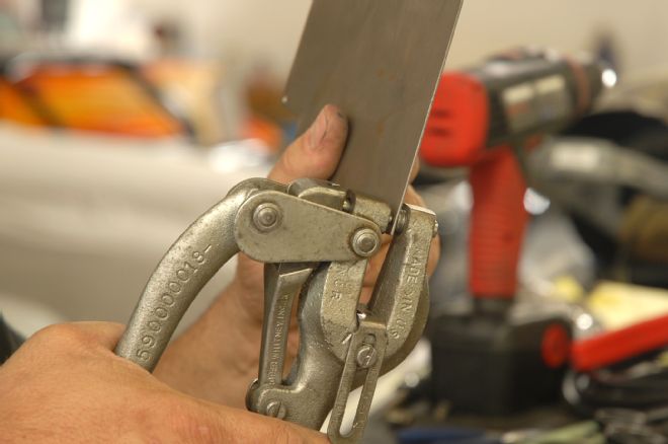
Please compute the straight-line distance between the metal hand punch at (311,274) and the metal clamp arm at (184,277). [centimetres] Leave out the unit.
5.6

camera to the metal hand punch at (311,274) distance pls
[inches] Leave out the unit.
23.1

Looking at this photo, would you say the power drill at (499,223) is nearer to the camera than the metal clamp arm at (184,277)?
No

